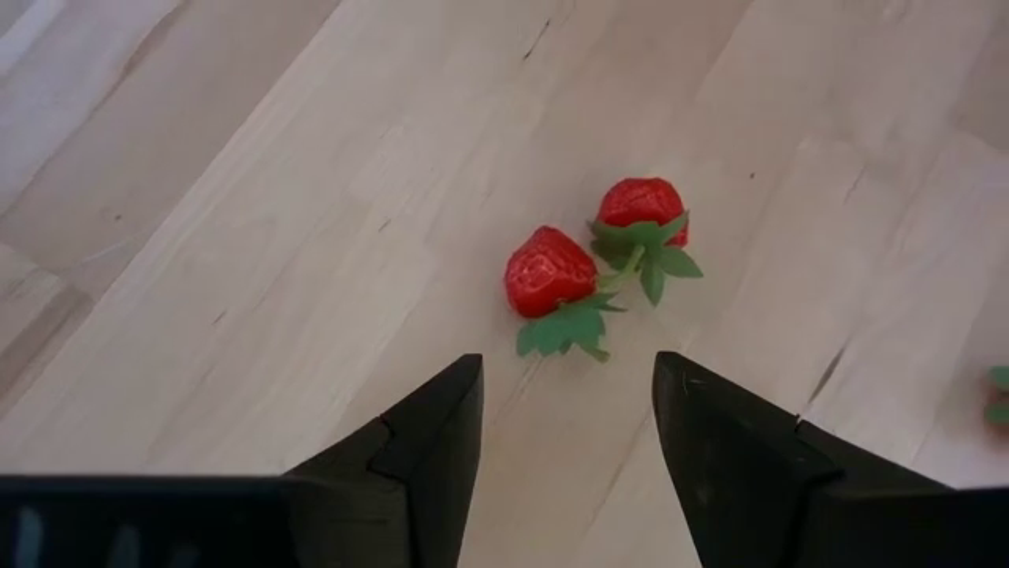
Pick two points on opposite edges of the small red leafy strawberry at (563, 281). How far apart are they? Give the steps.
Actual span ≈ 3.8 cm
Edges: (558, 350), (567, 236)
Span in pixels = √((567 - 558)² + (350 - 236)²) = 114 px
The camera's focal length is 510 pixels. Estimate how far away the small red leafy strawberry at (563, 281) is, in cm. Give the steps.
Depth = focal length × actual span / span in pixels = 510 × 3.8 / 114 = 17.0 cm
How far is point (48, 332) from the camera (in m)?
0.170
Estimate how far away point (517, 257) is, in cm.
16.7
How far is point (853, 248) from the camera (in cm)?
19.9
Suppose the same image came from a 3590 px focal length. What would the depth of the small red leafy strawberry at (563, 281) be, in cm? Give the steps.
Depth = focal length × actual span / span in pixels = 3590 × 3.8 / 114 = 119.7 cm
